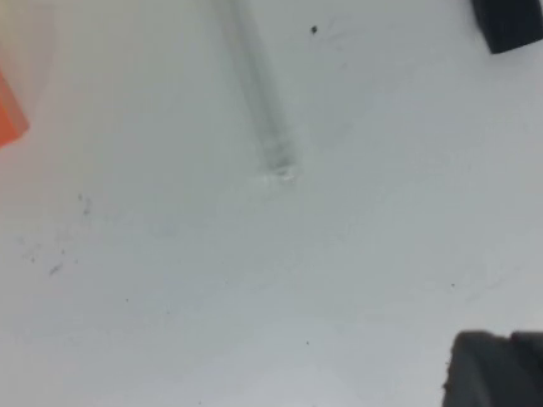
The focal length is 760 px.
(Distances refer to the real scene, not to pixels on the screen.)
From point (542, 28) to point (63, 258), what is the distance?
0.712ft

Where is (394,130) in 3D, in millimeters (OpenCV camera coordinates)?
(51, -31, 323)

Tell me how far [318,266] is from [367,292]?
0.024m

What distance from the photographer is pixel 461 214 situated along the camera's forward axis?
1.080ft

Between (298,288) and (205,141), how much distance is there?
7.3cm

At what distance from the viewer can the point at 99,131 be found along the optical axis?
12.17 inches

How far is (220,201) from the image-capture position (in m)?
0.317

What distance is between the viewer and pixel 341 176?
1.056 feet

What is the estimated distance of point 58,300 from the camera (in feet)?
1.023

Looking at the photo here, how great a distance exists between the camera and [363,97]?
321 mm

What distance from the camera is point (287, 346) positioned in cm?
32.4

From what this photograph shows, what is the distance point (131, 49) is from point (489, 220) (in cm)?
16.6

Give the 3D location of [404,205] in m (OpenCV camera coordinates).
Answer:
(0.056, 0.001, 0.326)

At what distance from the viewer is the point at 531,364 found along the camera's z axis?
10.4cm
